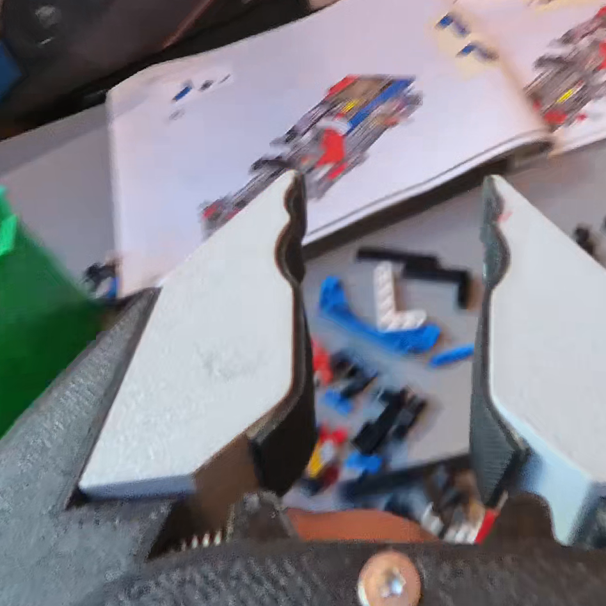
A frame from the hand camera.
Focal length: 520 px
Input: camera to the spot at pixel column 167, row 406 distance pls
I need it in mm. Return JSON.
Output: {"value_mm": 79}
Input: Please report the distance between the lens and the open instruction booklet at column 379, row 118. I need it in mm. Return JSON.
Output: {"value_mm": 320}
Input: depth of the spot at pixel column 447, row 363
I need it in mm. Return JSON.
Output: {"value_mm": 269}
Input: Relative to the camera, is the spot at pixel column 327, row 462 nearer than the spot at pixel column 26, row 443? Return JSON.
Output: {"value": false}
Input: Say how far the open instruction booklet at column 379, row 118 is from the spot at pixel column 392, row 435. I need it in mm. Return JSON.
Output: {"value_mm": 194}
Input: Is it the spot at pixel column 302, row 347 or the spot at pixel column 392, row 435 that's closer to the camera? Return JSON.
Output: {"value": "spot at pixel column 302, row 347"}
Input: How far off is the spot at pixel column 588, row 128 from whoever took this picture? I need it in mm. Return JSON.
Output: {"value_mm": 294}
